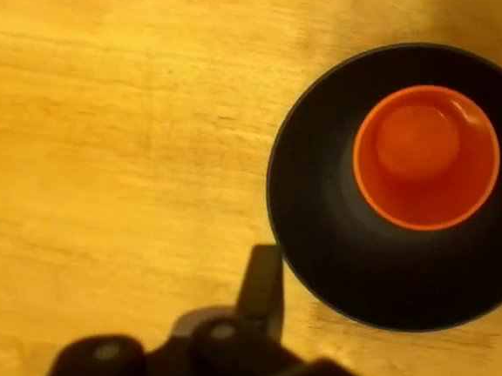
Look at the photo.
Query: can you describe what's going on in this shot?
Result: an orange cup is sitting in a round black dish on a light wooden surface, seen from above. part of a dark gripper pokes in at the bottom of the frame, and the left side of the surface is clear.
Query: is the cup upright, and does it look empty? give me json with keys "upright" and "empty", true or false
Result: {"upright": true, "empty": true}
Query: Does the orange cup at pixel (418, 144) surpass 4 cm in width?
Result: yes
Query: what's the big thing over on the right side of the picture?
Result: it's a round black dish, like a plate or shallow bowl.
